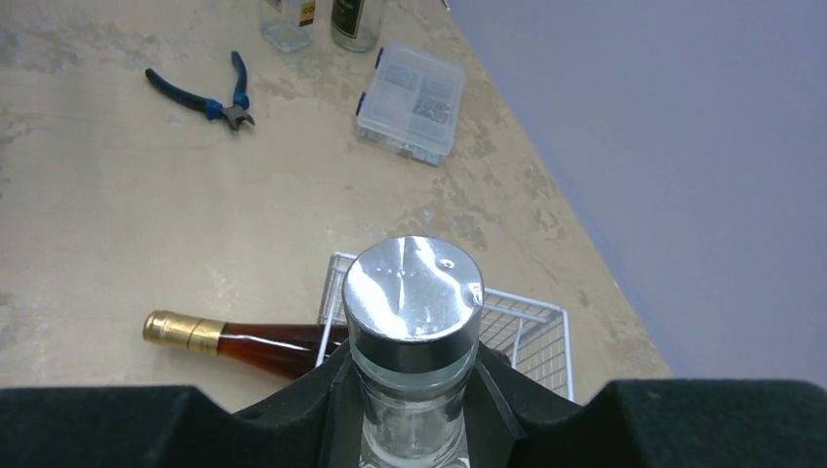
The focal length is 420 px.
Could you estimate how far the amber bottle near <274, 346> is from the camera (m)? 0.362 m.
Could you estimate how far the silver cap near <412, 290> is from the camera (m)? 0.096 m.
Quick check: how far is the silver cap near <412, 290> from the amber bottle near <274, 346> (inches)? 12.0 in.
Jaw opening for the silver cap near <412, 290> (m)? 0.031 m.
